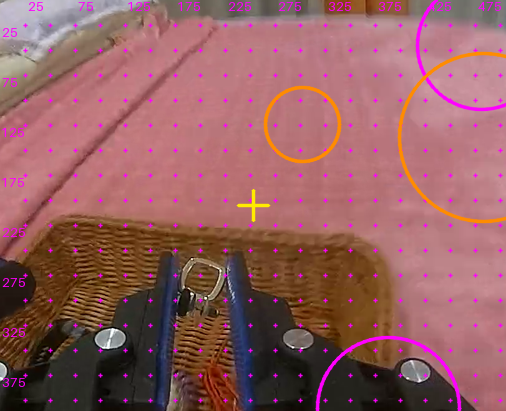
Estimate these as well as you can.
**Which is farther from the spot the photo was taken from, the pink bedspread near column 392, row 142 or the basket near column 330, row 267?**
The pink bedspread

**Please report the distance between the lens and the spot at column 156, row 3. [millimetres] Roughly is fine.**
1186 mm

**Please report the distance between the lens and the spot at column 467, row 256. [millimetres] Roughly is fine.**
322 mm

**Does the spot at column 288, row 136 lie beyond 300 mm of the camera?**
Yep

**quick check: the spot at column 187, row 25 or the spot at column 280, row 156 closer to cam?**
The spot at column 280, row 156

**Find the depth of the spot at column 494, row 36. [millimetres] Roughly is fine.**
953 mm

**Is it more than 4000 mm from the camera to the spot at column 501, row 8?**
Nope

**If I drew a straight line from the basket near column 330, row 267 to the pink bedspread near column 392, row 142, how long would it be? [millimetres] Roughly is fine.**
284 mm

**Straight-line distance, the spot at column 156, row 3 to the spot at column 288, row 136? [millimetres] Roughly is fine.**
974 mm

